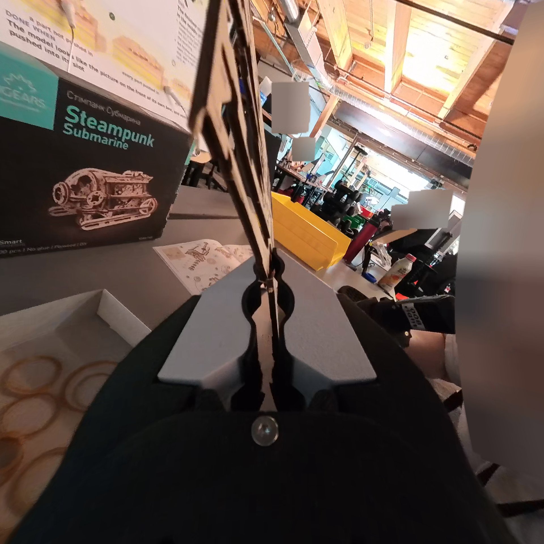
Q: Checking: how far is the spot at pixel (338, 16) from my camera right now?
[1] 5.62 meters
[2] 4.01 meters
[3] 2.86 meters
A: [2]
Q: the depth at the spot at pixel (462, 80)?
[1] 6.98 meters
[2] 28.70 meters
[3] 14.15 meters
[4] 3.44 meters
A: [4]
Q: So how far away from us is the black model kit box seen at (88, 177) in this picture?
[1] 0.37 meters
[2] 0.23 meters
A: [2]
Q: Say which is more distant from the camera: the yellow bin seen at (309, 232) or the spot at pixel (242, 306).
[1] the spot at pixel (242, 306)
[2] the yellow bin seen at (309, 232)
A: [2]
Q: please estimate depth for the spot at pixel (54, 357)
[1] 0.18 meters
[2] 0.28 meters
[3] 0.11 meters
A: [1]
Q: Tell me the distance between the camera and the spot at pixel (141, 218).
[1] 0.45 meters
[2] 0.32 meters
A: [2]
